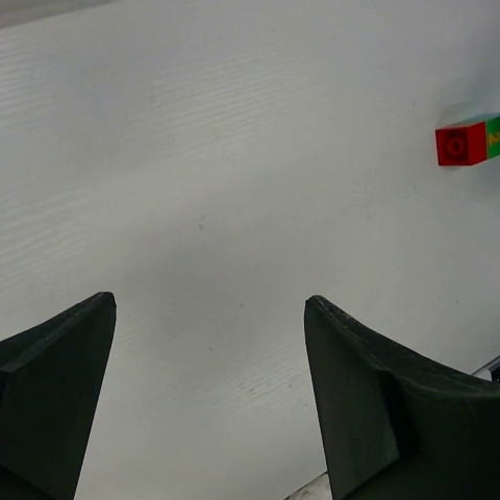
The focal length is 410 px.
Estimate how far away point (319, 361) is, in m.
0.125
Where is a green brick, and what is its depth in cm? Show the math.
Pixel: (493, 125)
Opposite edges: (494, 117), (494, 155)
Span in the image = 155 - 117 = 38 px
Actual span ~ 3.1 cm
Depth = focal length * actual span / span in the image = 410 * 3.1 / 38 = 33.4 cm
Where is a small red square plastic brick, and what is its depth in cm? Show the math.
Pixel: (460, 141)
Opposite edges: (459, 124), (463, 164)
Span in the image = sqrt((463 - 459)**2 + (164 - 124)**2) = 40 px
Actual span ~ 3.3 cm
Depth = focal length * actual span / span in the image = 410 * 3.3 / 40 = 33.8 cm
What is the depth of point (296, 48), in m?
0.282
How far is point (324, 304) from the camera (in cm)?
13.0
